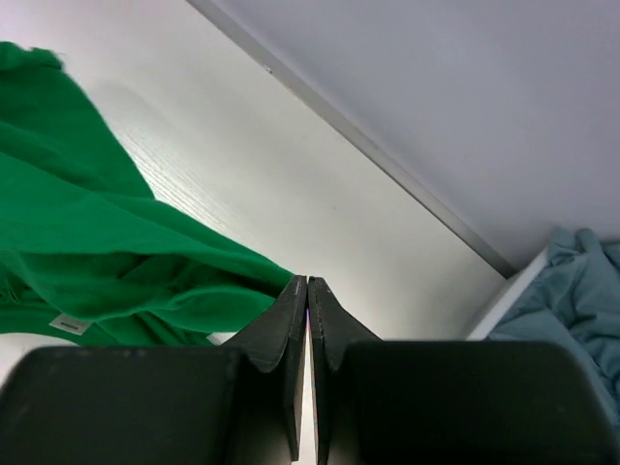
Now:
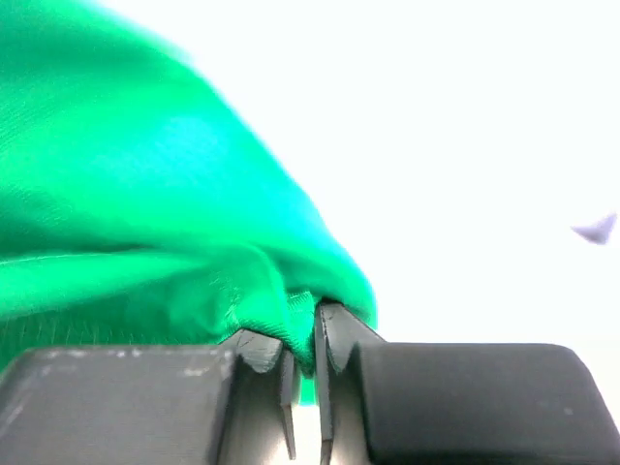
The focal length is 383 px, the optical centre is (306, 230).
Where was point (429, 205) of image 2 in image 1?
[355, 204]
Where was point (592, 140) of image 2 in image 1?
[518, 183]
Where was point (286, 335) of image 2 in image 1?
moved
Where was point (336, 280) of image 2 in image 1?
moved
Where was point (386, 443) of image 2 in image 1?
on the gripper
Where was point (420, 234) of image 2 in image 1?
[337, 230]
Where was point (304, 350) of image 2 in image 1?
moved
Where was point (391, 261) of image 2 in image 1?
[300, 249]
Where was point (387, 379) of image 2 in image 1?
on the gripper
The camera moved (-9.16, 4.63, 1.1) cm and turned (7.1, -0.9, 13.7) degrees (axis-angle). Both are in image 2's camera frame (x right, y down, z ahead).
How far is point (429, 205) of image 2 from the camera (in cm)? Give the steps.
In image 1: (355, 204)
Lens distortion: small
With the camera's turn undone = (355, 204) rotated by (-7.1, 0.9, -13.7) degrees = (359, 239)
Shift in x = 359 − 429 = -70 px
Pixels from centre = 359 − 306 = 53 px
Depth = (focal length × move right − pixels from centre × move ahead) ÷ shift = (383 × (-9.16) − 53 × 1.1) ÷ (-70) = (-3508.28 − 58.3) ÷ (-70) = -3566.58 ÷ (-70) = 51.0 cm
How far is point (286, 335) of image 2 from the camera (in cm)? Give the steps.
In image 1: it moved, so can't triangulate
Depth by eye ≈ 9.3 cm
